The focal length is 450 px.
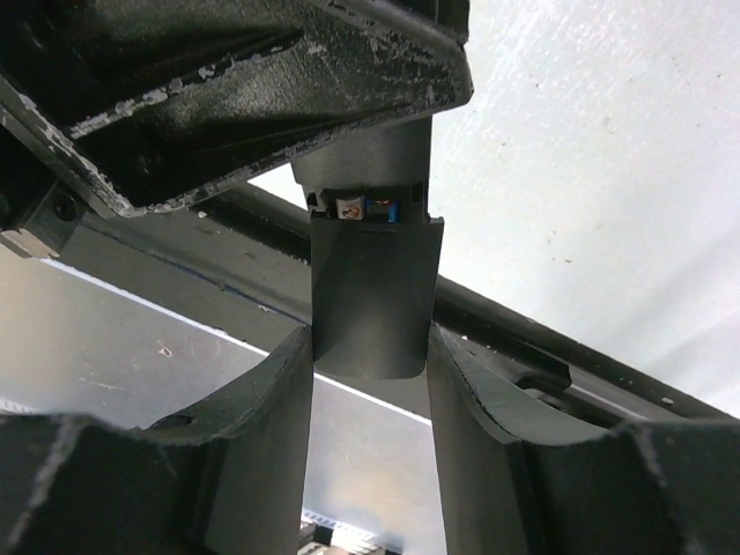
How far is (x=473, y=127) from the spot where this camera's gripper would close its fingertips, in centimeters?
14.3

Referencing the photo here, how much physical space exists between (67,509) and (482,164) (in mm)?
249

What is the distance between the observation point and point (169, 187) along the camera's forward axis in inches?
4.19

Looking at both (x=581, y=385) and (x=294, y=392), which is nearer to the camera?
(x=294, y=392)

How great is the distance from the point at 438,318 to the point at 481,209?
0.323ft

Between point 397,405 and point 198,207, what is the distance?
24.8 centimetres

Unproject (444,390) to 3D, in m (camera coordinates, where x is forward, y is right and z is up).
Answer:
(0.097, 0.015, -0.023)

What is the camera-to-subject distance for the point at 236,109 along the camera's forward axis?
0.10 metres

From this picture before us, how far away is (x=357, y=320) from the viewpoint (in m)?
0.14

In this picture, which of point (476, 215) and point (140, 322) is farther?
point (140, 322)

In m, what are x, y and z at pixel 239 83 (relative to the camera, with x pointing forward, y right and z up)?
(0.095, -0.029, 0.042)

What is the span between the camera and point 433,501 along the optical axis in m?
0.57

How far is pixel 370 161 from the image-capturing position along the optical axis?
11.1 centimetres

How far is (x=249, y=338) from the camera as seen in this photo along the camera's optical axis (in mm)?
396

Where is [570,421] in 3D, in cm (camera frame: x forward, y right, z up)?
(6.9, 3.0, -2.1)

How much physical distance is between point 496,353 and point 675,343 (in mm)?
123

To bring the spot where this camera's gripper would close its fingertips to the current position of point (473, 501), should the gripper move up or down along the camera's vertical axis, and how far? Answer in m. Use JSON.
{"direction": "down", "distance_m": 0.017}

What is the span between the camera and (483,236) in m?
0.28

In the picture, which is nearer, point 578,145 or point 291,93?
point 291,93

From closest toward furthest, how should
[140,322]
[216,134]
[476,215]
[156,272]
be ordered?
1. [216,134]
2. [476,215]
3. [156,272]
4. [140,322]

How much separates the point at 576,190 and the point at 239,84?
210mm

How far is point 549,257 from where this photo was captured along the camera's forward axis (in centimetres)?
28.6

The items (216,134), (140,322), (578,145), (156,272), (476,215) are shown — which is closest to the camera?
(216,134)

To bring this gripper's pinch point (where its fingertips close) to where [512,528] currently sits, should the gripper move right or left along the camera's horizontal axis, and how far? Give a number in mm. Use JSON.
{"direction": "right", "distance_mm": 20}

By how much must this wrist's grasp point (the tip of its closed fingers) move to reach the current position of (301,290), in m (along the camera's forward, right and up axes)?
(0.196, -0.055, 0.009)

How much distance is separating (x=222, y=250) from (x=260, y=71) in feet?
0.84

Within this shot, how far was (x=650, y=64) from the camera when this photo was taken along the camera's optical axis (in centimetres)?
20.2
